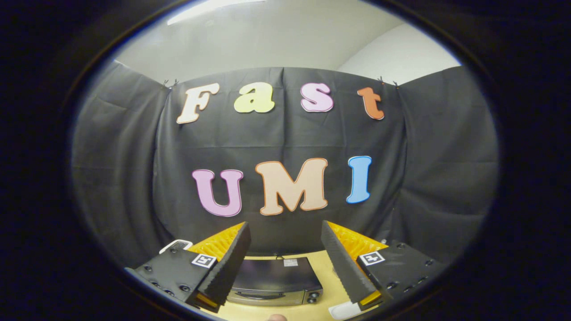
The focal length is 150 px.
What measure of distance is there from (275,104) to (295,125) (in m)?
0.187

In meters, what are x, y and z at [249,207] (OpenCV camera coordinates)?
(-0.205, 0.246, 0.715)

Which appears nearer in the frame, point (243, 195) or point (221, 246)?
point (221, 246)

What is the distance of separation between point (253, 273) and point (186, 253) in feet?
1.549

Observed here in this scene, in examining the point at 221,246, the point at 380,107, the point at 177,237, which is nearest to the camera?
the point at 221,246

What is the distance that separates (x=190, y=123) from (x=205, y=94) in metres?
0.249

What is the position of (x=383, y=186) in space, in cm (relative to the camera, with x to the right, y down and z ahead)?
(60.8, 14.9, 79.0)

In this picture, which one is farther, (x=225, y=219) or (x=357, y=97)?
(x=357, y=97)

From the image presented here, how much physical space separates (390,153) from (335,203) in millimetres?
553

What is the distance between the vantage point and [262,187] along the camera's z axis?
72.4 centimetres

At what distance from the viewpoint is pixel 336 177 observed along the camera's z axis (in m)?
0.764

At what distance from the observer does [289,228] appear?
72.8 cm

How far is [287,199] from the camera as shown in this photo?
724 mm

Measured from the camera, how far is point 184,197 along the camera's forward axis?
2.238 feet

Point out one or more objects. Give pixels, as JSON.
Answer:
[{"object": "light wooden table", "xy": [328, 276]}, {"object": "black cloth wall", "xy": [125, 169]}]

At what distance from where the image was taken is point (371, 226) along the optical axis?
801 millimetres

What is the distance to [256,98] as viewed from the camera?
76.0 centimetres

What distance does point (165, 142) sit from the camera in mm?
682
